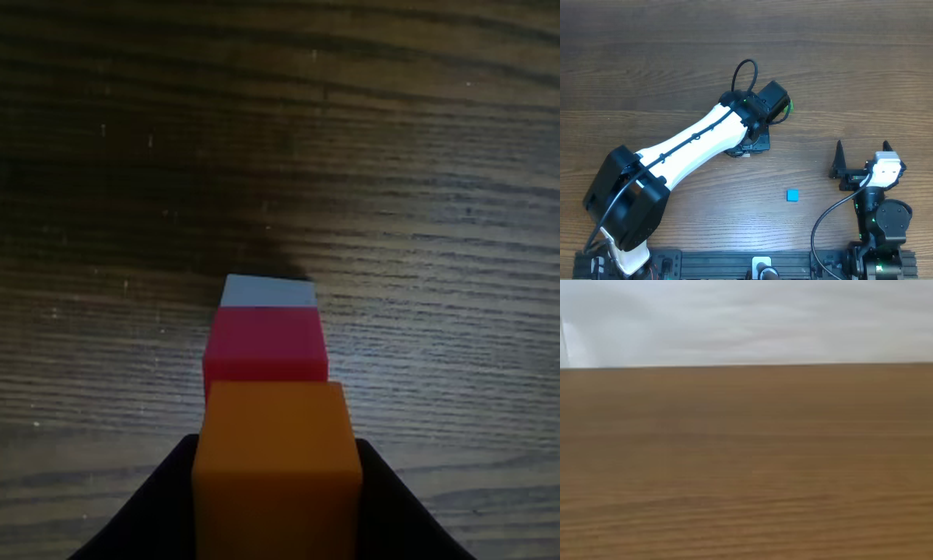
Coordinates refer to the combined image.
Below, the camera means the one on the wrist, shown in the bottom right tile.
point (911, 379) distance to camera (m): 0.60
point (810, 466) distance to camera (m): 0.45
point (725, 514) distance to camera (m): 0.39
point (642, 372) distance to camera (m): 0.64
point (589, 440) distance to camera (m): 0.50
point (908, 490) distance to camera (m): 0.41
